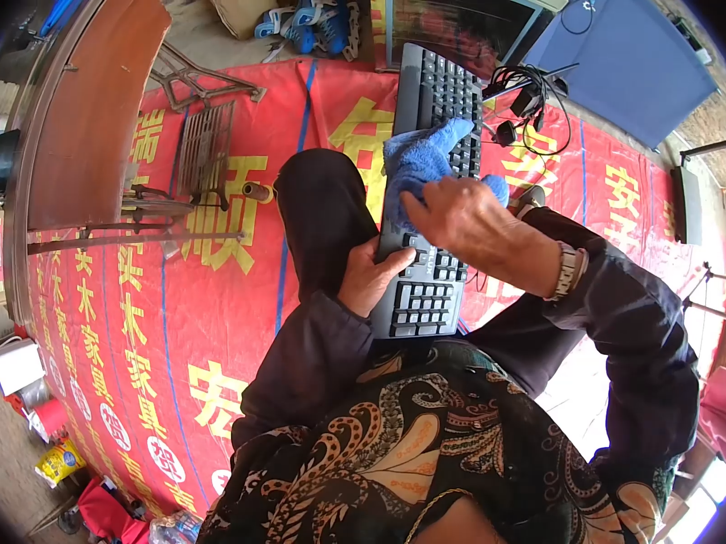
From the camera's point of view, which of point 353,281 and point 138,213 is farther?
point 138,213

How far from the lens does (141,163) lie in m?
0.865

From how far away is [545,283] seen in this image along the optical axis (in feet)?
0.660

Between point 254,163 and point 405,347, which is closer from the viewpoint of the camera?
point 405,347

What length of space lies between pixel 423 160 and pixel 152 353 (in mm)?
1342

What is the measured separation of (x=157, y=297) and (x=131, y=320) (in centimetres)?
28.3

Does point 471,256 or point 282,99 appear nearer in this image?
point 471,256

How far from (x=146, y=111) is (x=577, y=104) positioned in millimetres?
1897

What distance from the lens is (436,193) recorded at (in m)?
0.247

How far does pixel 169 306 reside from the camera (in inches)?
35.99

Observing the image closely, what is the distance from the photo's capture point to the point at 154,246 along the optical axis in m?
0.904

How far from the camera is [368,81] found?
2.478 feet

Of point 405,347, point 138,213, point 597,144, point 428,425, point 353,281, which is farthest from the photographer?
point 597,144

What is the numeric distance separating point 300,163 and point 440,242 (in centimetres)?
21.9

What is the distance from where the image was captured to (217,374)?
3.084 ft

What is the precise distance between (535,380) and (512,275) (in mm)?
295

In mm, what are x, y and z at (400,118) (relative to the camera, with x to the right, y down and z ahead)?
(50, -204, 325)

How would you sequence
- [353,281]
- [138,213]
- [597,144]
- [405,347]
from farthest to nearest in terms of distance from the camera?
[597,144] → [138,213] → [405,347] → [353,281]

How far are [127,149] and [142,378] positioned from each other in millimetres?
1281

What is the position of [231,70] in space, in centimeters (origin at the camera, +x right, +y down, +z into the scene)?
(-51.5, -80.4, 79.2)

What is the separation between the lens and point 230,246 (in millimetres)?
873

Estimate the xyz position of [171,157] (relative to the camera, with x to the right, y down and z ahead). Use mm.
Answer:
(-765, -464, 849)

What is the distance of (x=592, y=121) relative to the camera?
0.728m
